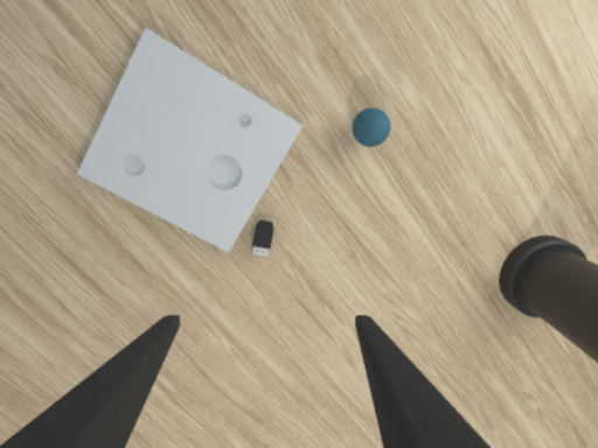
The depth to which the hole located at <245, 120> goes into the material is 0.4 cm.
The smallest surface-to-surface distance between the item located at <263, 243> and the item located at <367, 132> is 11.2 cm.
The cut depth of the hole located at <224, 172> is 0.5 cm.
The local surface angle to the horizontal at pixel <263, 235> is 0°.
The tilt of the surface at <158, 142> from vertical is 90°.
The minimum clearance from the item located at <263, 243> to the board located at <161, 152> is 1.0 cm.
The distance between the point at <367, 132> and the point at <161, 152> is 18.5 cm.
